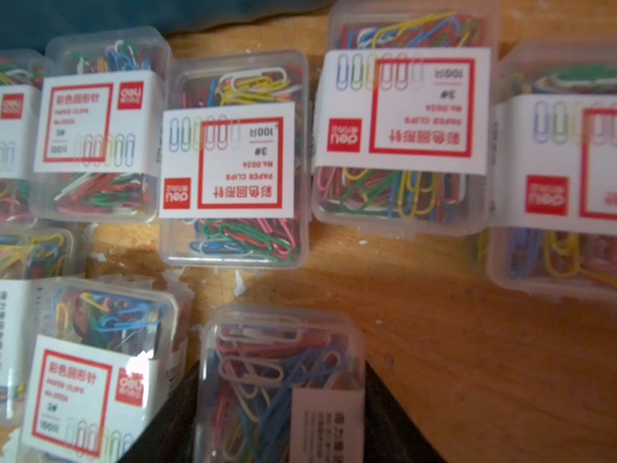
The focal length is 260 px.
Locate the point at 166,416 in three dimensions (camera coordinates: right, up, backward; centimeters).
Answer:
(-3.8, -4.6, -6.5)

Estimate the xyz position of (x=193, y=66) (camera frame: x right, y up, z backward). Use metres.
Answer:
(-0.042, 0.056, -0.089)

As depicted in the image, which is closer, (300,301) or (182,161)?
(182,161)

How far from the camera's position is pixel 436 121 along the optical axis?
0.08m

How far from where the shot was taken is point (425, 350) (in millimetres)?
101

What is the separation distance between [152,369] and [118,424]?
0.062 ft

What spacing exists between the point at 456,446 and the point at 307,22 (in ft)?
0.54

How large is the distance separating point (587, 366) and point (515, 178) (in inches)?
2.72

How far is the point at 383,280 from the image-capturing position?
10.3 centimetres

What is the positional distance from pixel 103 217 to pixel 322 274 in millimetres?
87

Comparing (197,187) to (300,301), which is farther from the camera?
(300,301)

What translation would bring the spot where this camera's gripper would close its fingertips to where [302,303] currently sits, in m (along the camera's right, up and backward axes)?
(0.007, 0.022, -0.009)

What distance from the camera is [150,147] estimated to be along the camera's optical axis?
0.286 ft

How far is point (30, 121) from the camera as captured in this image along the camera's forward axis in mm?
91

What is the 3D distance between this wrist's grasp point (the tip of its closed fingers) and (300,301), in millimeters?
25

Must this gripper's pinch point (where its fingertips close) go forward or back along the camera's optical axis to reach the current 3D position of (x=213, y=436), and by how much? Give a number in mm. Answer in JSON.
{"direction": "back", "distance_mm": 27}

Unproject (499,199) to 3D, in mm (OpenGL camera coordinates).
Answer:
(55, 9, -82)

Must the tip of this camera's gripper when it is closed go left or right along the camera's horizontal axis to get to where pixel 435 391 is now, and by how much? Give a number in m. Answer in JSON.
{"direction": "right", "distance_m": 0.055}

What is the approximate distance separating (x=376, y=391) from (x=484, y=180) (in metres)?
0.07

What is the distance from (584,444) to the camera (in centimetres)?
9.7

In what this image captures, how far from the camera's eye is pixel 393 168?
8.0 centimetres

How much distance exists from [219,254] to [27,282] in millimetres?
76

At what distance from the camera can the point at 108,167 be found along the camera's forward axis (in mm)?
87

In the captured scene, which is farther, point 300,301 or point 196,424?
point 300,301

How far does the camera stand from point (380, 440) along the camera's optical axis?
76 mm
